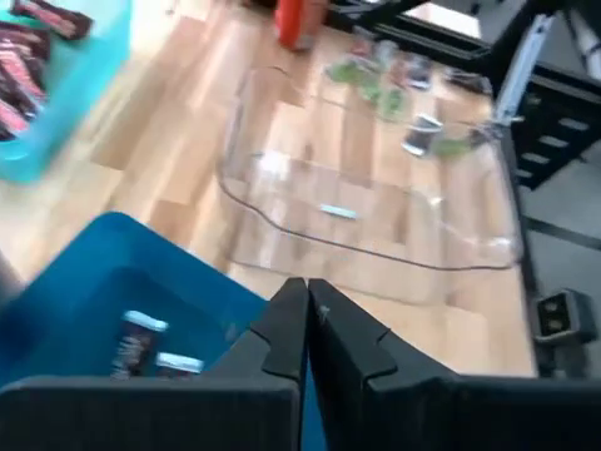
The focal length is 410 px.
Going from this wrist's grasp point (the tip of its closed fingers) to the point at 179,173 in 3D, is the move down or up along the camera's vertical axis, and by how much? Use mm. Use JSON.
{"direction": "up", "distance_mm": 75}

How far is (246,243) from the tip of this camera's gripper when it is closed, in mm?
297

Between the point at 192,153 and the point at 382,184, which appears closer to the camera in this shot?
the point at 192,153

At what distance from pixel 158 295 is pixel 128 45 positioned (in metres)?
0.326

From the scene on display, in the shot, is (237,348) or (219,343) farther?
(219,343)

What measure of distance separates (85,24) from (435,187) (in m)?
0.471

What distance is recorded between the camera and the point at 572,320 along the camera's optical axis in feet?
1.293

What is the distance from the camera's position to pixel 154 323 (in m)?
0.325

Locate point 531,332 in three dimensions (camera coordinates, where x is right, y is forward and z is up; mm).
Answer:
(237, 431, -111)

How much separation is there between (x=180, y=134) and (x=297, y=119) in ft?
0.485

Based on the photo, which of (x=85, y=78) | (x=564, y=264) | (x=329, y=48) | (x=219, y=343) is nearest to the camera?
(x=219, y=343)

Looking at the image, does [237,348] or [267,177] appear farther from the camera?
[267,177]

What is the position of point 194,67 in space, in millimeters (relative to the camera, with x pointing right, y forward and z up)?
(-137, 515, 204)

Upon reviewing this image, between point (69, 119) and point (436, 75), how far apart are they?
1.723ft

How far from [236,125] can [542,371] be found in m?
0.416

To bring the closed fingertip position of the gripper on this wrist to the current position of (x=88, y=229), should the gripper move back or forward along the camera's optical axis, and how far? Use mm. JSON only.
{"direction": "forward", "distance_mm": 189}

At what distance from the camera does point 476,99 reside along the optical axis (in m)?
0.640

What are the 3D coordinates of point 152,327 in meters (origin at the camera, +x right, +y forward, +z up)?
(-0.122, 0.322, -0.083)

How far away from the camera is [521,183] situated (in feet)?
2.735

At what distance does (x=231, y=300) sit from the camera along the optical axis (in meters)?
0.332

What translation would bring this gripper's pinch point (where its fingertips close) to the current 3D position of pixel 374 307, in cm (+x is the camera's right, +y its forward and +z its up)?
(7.0, 29.4, -6.1)

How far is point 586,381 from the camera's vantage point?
4.0cm

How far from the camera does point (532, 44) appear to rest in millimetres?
605

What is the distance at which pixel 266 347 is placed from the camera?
0.067 metres

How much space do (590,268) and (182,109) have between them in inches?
76.40

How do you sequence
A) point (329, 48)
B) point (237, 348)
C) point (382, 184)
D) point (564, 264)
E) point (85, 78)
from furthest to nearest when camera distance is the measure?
point (564, 264) → point (329, 48) → point (382, 184) → point (85, 78) → point (237, 348)

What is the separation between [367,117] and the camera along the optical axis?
1.807ft
